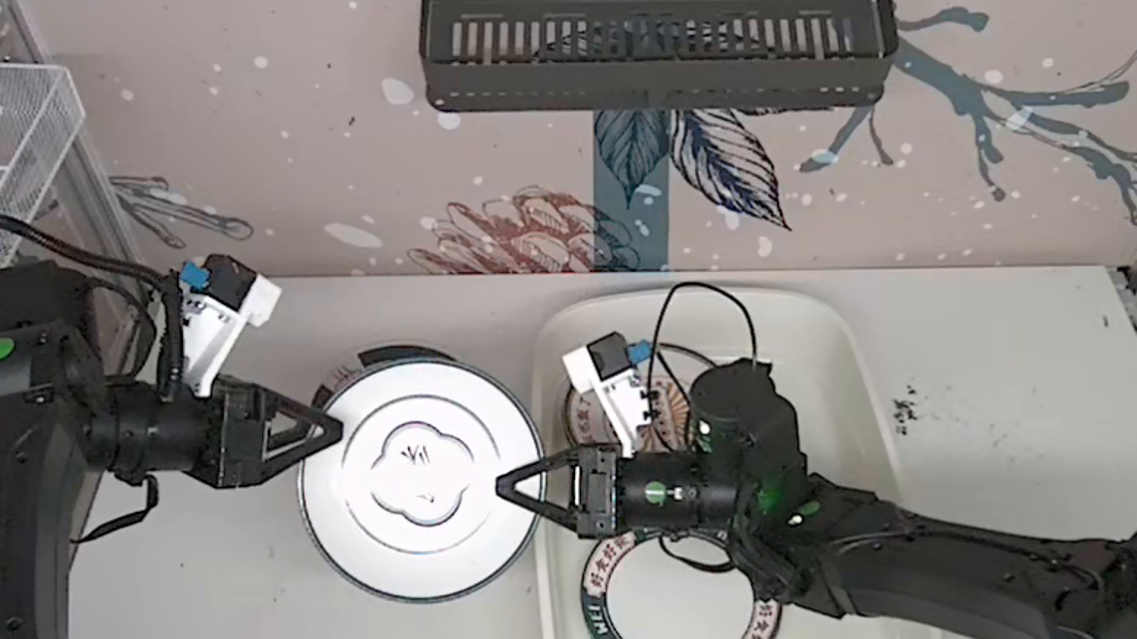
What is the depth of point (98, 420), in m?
0.615
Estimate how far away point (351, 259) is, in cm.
125.4
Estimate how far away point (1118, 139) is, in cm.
113.8
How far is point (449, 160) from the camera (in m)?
1.151
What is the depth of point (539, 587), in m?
0.890
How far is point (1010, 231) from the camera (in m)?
1.219
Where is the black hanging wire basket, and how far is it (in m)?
(498, 38), 0.955 m
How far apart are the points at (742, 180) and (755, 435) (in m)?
0.577
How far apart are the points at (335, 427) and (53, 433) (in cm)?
23.1
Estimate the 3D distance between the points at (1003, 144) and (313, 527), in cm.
83.0
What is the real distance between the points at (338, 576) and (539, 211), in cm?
56.6
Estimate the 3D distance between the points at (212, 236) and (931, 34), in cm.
81.2
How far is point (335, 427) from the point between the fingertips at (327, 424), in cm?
2.1
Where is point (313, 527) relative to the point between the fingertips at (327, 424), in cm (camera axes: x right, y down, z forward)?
-0.9, 7.4, -0.2
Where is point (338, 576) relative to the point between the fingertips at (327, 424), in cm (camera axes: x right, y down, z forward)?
0.9, 11.0, -0.2
